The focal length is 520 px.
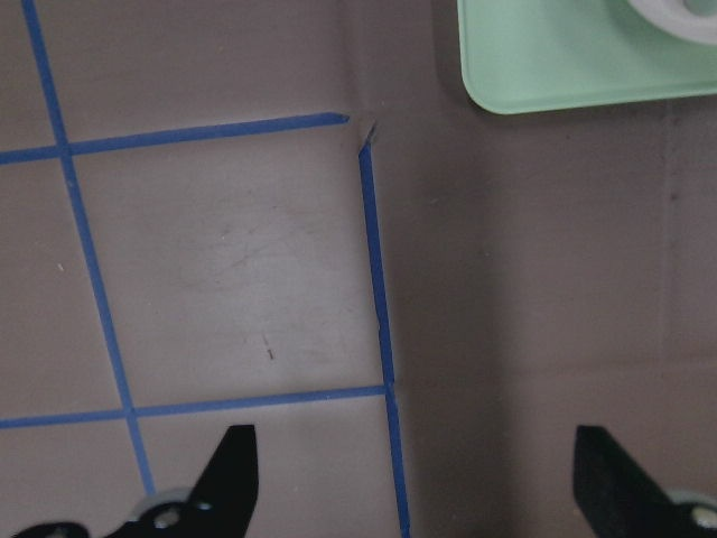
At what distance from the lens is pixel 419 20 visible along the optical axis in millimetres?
395

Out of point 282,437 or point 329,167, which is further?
point 282,437

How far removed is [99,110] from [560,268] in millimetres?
398

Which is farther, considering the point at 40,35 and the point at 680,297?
the point at 680,297

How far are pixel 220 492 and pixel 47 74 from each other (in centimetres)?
42.2

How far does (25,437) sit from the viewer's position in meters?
0.495

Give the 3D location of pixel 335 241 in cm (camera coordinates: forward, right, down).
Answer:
(44.1, -2.7, -2.3)

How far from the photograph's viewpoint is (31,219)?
1.438ft

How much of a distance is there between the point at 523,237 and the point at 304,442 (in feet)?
0.899

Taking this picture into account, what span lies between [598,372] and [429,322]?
0.526 feet

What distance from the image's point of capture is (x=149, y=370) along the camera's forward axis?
0.474 m

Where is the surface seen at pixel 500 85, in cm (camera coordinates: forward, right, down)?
(40.7, 10.3, -14.2)

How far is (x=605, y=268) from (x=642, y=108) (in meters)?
0.131

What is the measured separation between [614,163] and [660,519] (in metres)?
0.378

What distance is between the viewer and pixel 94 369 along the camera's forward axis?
0.475m

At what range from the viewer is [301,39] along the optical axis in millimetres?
399

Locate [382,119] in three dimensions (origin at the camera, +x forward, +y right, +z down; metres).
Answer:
(0.414, 0.012, -0.118)

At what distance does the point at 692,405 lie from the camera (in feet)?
1.566

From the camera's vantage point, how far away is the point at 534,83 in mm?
406

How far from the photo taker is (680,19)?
0.390m
